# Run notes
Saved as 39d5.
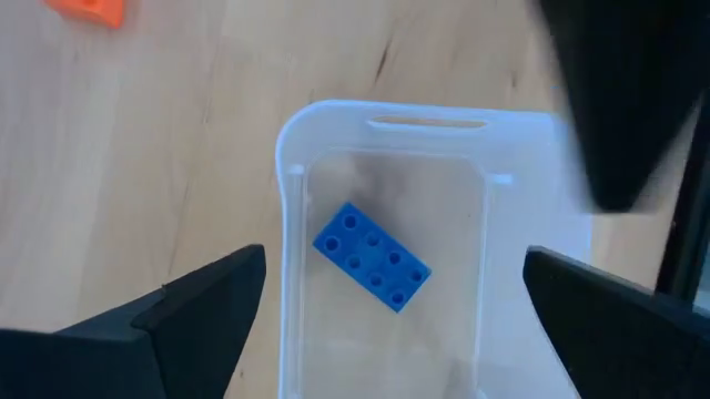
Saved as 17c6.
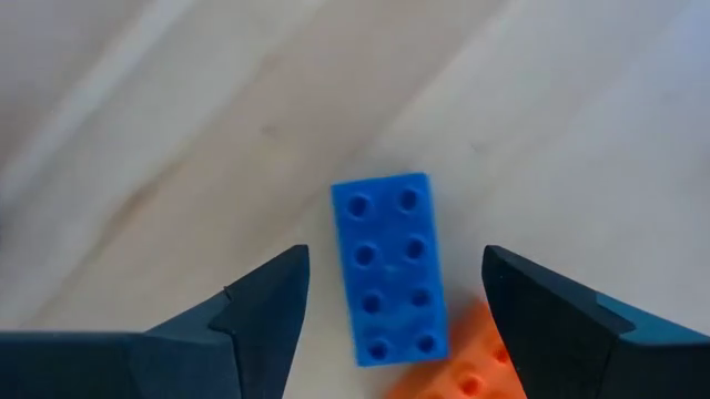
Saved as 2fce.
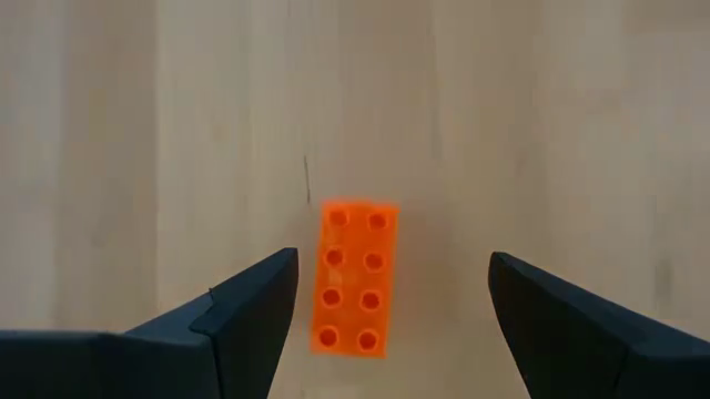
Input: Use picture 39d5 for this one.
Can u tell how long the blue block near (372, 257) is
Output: Roughly 6.3cm at its longest.
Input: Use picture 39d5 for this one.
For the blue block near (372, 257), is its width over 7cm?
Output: nope
